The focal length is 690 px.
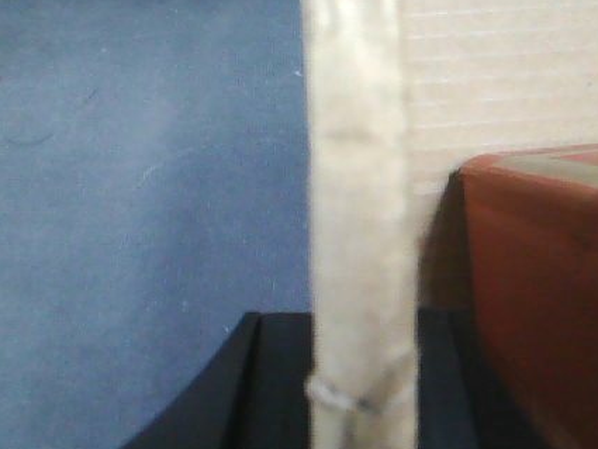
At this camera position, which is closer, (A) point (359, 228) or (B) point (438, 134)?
(A) point (359, 228)

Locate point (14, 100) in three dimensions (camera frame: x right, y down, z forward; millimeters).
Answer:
(-263, -116, 658)

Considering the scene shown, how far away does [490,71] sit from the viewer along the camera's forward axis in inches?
9.53

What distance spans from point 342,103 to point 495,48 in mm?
185

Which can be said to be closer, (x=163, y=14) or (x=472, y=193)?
(x=472, y=193)

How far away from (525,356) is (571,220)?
52 millimetres

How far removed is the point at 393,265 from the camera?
0.075 meters

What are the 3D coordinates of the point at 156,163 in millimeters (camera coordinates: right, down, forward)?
(-125, -54, 620)

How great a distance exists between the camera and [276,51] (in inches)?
27.46

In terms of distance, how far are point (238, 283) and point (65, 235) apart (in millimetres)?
148

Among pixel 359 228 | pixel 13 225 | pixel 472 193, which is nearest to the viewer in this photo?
pixel 359 228

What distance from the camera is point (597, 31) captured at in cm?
24.5

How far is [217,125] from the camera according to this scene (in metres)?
0.644

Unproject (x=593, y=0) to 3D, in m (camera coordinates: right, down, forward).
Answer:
(0.107, -0.081, 0.243)

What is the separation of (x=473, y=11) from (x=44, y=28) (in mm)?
583

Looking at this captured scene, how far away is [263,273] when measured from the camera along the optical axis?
55.9cm

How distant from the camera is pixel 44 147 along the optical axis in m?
0.629

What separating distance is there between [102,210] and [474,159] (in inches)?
16.69

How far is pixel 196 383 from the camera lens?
0.303 ft

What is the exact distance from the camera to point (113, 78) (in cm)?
67.7

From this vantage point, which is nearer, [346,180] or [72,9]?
[346,180]

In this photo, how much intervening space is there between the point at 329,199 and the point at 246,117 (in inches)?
22.93

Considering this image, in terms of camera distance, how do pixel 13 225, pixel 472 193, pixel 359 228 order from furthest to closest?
pixel 13 225
pixel 472 193
pixel 359 228
